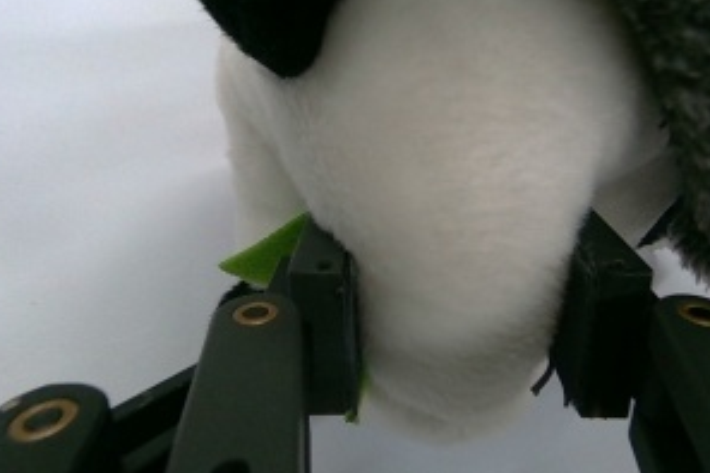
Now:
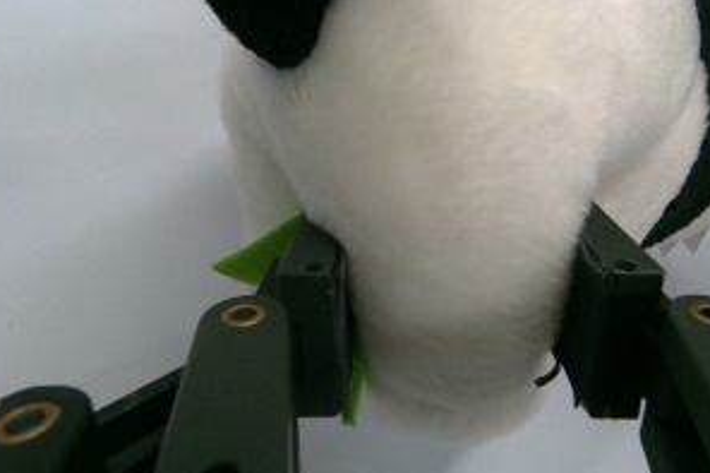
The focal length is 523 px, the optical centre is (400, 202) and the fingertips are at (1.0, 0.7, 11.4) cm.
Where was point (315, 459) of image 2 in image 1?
[323, 461]
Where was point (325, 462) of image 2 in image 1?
[332, 463]
